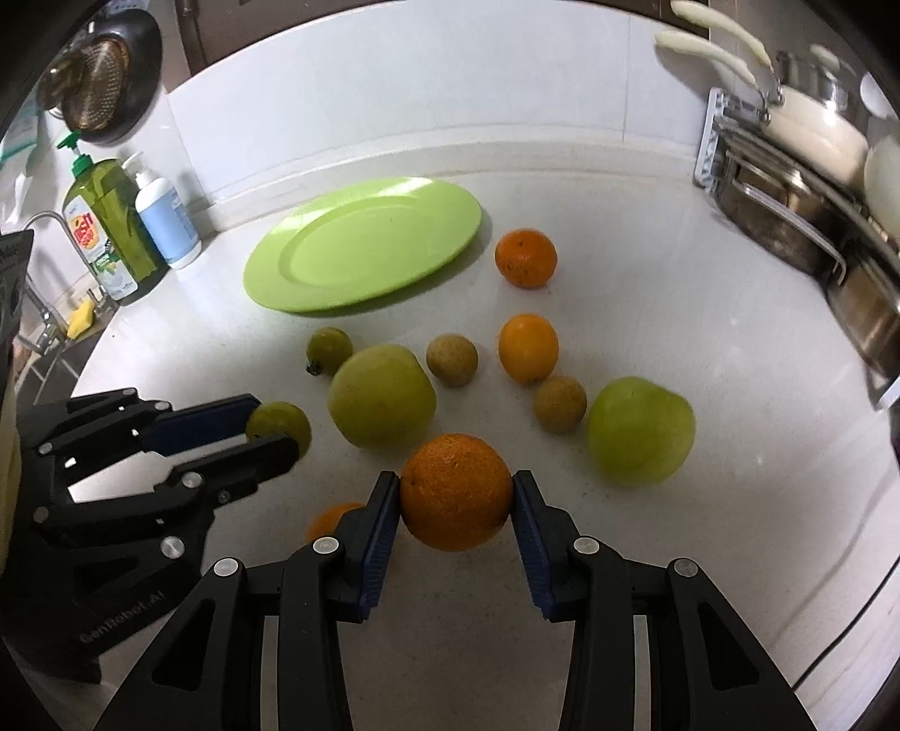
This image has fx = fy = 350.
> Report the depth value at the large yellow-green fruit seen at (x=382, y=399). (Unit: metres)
0.140
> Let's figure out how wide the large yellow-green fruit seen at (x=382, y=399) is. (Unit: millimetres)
46
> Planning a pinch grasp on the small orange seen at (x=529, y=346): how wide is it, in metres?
0.031
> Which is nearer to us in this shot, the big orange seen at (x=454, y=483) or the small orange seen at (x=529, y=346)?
big orange
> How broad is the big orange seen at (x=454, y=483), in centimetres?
3.6
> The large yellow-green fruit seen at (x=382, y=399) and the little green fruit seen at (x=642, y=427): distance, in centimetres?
10.5
